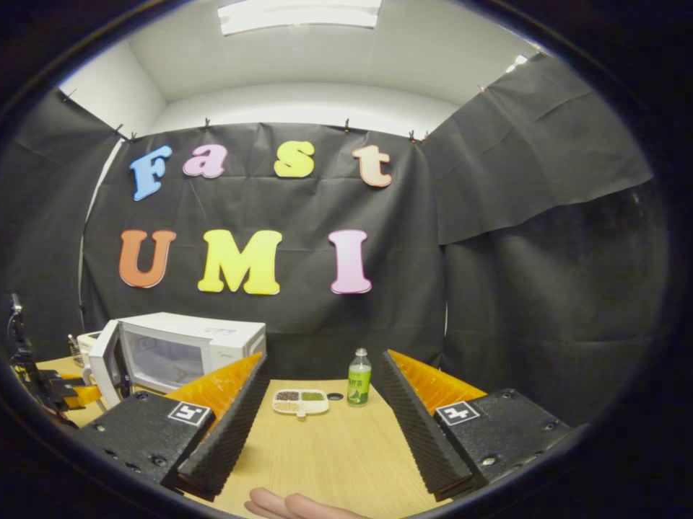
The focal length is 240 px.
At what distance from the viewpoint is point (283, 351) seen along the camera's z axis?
823 millimetres

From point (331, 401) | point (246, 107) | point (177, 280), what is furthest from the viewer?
point (246, 107)

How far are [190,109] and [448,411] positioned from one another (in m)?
2.074

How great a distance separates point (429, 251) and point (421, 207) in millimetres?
238

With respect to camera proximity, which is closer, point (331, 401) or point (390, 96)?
point (331, 401)

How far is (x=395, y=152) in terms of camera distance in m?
1.079

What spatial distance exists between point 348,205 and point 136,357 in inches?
41.39

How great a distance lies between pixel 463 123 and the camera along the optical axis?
79.7 cm

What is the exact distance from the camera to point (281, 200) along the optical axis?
933mm

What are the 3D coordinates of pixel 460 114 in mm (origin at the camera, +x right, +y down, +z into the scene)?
(580, -785, 797)

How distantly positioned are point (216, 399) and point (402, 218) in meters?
1.026

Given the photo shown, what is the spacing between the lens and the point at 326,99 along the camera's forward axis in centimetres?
124.6

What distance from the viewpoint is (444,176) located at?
96.5 cm

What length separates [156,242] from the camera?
750 mm

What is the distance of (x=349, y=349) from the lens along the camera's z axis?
34.48 inches

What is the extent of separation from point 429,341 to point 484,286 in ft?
1.202

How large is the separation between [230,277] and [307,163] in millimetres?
678

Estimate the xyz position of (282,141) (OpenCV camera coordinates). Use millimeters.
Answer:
(-296, -667, 969)

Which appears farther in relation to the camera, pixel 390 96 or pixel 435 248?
pixel 390 96

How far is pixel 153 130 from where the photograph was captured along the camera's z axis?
0.961 m

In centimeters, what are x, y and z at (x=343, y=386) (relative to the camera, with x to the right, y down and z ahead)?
(0.2, 53.0, 72.8)

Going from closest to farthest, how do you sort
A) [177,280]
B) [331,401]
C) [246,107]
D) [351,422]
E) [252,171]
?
[351,422]
[331,401]
[177,280]
[252,171]
[246,107]

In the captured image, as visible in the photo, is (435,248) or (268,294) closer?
(268,294)
